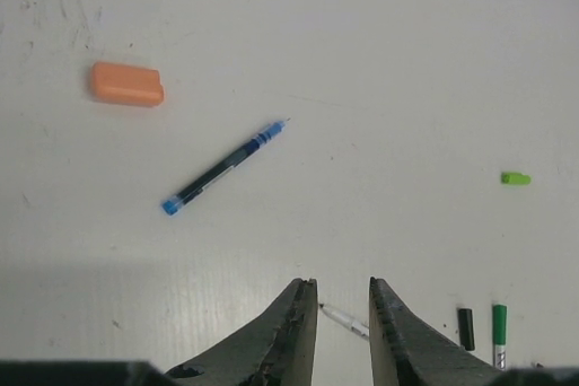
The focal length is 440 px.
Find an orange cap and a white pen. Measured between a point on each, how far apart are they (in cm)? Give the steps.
Orange cap: at (119, 82), depth ≈ 27.9 cm
White pen: at (342, 318), depth ≈ 36.8 cm
Difference in the image plane ≈ 21.9 cm
Depth difference = 36.8 - 27.9 = 8.9 cm
Distance = sqrt(difference in the image plane^2 + depth difference^2) = sqrt(21.9^2 + 8.9^2) = 23.6 cm
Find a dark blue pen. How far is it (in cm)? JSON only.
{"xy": [242, 155], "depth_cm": 32.8}
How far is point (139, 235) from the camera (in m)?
0.291
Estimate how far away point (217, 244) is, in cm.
31.9
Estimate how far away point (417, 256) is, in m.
0.420
